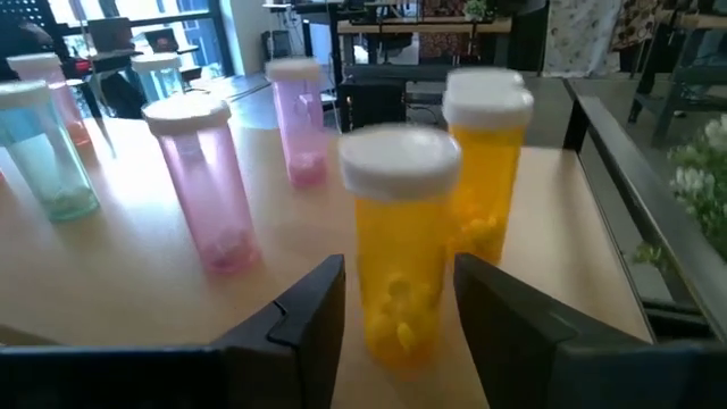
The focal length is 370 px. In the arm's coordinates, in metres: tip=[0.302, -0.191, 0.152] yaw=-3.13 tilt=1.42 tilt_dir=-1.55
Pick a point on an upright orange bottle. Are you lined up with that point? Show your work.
Upright orange bottle: pixel (397, 245)
Where the gripper would land if lowered straight down: (406, 267)
Error right in the image ≈ -0.003 m
Error up in the image ≈ -0.018 m (measured parallel to the ground, though from here the point appears above the landing spot)
Image right, in the arm's axes = (cos(yaw), sin(yaw)) = (cos(-3.13), sin(-3.13)) = (-1.000, -0.012)
Image up, in the arm's axes = (-sin(yaw), cos(yaw)) = (0.012, -1.000)
Move = error right · image right + error up · image up = -0.003 · (-1.000, -0.012) + (-0.018) · (0.012, -1.000) = (0.003, 0.018) m
New position = tip + move = (0.302, -0.191) + (0.003, 0.018) = (0.305, -0.173) m
Length of the move = √(0.003² + 0.018²) = 0.018 m
Lined up (within 0.02 m)? 0.018 < 0.02, so yes
